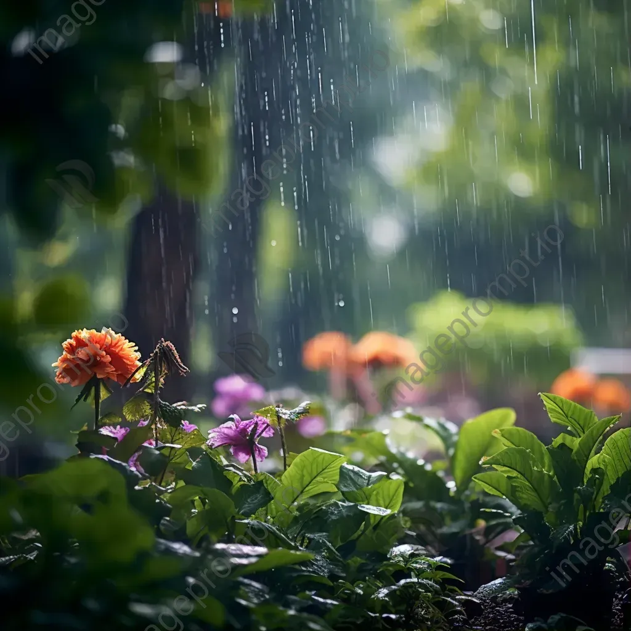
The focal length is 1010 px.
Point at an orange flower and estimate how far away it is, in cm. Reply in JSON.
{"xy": [97, 358], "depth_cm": 87.1}
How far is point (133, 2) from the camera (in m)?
0.689
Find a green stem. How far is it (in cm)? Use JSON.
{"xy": [156, 395], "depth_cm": 88.3}
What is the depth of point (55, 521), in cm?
70.7
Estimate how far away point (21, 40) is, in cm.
68.3
